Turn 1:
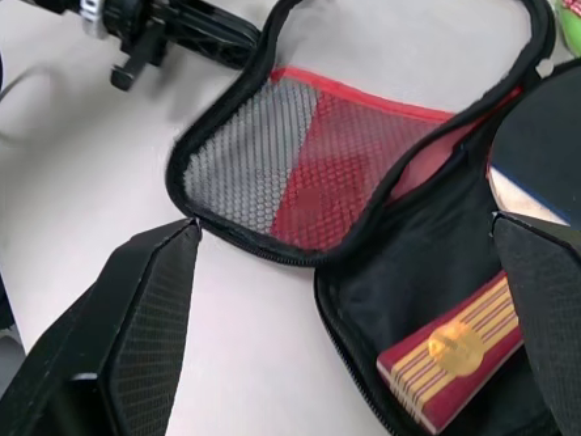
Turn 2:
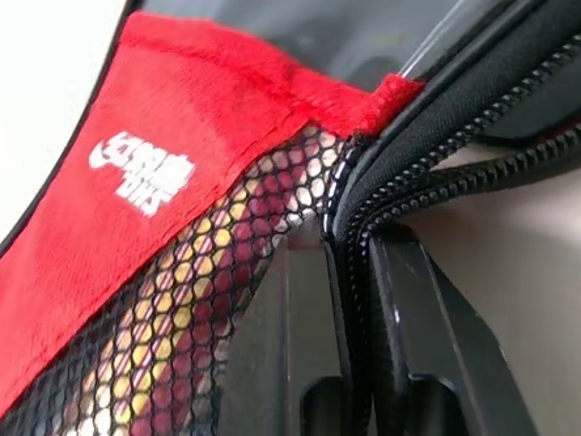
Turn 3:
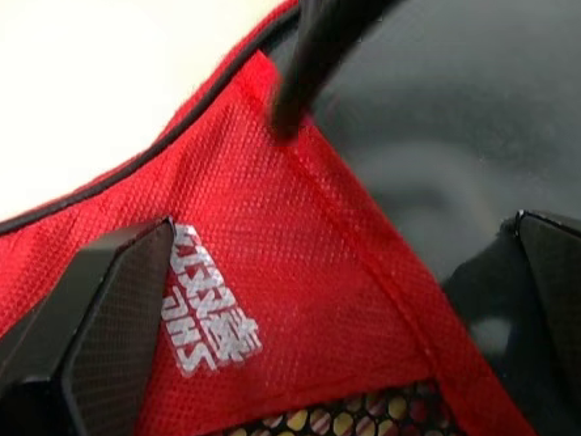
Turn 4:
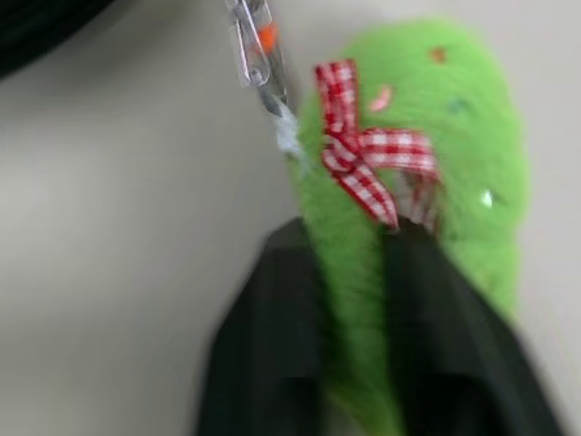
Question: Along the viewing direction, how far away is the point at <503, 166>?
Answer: 0.102 m

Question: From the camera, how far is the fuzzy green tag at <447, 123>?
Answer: 0.097 m

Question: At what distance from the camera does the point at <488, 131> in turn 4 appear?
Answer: 0.101 m

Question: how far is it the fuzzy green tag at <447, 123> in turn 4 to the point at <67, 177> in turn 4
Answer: 0.075 m

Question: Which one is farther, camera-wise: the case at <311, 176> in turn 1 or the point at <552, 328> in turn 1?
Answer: the case at <311, 176> in turn 1

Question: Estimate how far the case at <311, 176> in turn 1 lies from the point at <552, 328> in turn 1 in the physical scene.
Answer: 0.189 m

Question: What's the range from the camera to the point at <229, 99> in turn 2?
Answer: 0.108 m

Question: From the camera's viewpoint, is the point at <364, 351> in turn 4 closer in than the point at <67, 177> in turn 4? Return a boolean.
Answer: true

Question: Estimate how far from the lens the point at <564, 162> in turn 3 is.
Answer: 0.108 m

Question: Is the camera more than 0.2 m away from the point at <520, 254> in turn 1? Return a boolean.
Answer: false

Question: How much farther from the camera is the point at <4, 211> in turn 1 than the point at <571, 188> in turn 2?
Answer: 0.213 m

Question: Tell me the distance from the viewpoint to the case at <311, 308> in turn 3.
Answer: 0.097 m

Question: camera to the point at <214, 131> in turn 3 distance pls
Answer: 0.113 m

